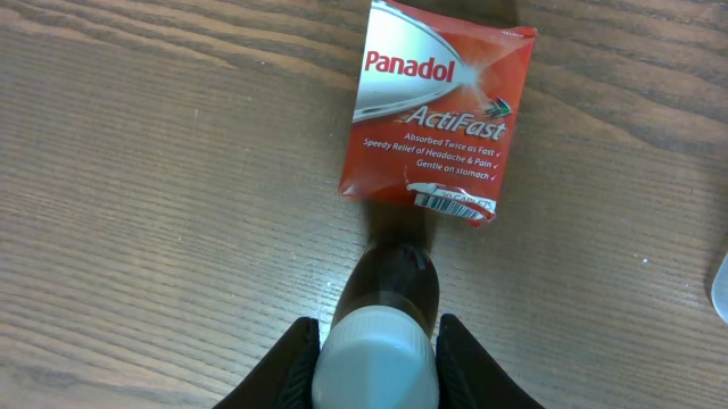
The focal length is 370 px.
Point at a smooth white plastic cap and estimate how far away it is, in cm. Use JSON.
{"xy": [375, 374], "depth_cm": 7.6}
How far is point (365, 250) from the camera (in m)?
0.194
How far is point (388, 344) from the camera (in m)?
0.078
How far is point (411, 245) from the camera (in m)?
0.186
